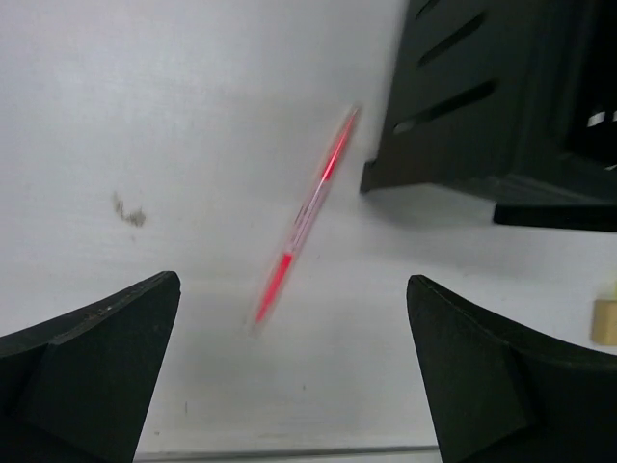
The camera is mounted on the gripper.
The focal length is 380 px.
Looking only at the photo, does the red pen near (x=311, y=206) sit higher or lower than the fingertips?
Higher.
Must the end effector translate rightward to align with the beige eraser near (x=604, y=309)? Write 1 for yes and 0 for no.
1
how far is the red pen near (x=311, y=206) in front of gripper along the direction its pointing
Around 8.6 centimeters.
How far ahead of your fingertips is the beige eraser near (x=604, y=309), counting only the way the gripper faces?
Around 5.9 centimeters.
